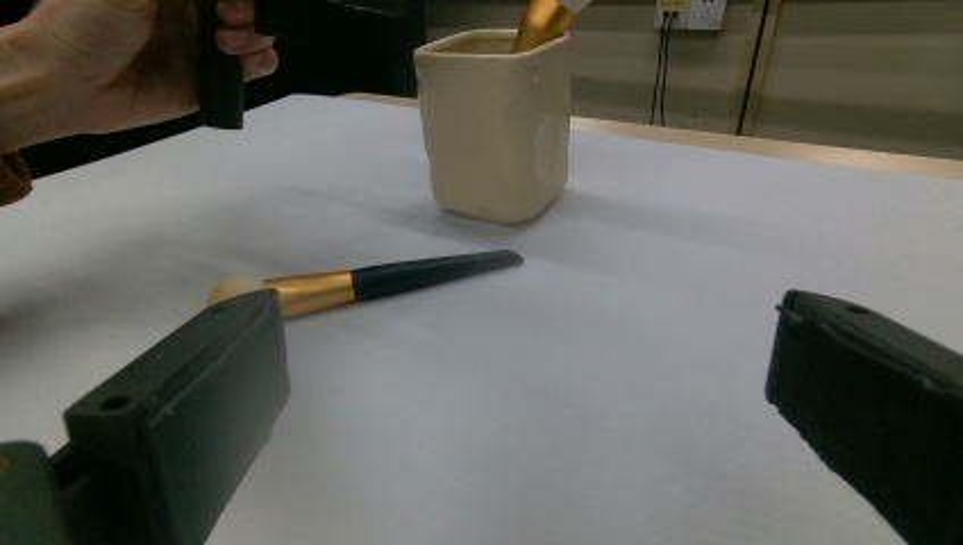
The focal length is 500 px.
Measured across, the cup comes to 9.5 cm.
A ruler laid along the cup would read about 13.4 cm.
